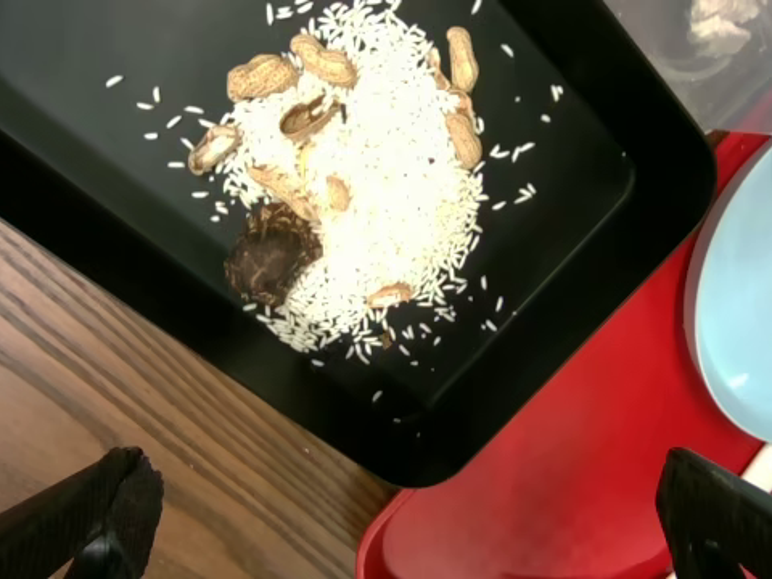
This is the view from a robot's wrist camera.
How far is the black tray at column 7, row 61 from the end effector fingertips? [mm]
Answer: roughly 207 mm
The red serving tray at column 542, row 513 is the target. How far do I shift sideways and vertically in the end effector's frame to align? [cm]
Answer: right: 7.4 cm, down: 16.4 cm
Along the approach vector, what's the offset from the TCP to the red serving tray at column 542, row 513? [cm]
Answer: roughly 13.2 cm
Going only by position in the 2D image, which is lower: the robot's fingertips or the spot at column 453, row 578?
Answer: the spot at column 453, row 578
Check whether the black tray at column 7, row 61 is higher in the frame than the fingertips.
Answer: yes
